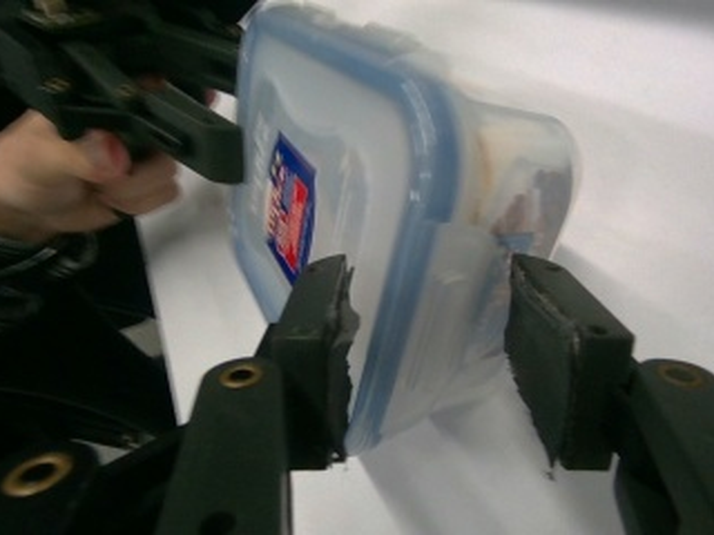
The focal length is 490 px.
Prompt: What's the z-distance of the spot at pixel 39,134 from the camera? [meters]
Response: About 0.232m.

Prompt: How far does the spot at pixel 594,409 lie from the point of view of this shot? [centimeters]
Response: 7.1cm, roughly.

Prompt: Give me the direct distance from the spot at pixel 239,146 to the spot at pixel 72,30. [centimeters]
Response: Looks like 9.3cm.

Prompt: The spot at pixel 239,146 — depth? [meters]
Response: About 0.172m from the camera.

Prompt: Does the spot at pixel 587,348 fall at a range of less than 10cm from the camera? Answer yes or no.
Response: yes

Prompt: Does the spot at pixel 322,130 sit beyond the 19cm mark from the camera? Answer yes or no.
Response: no

